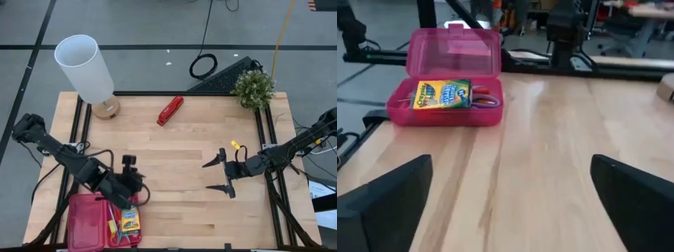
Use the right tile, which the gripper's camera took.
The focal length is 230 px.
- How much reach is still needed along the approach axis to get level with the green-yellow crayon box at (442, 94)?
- 0.321m forward.
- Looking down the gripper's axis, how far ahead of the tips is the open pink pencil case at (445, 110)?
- Approximately 0.296m.
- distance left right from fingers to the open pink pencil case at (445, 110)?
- 0.085m to the left, more or less.
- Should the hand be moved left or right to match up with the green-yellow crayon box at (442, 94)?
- Left.
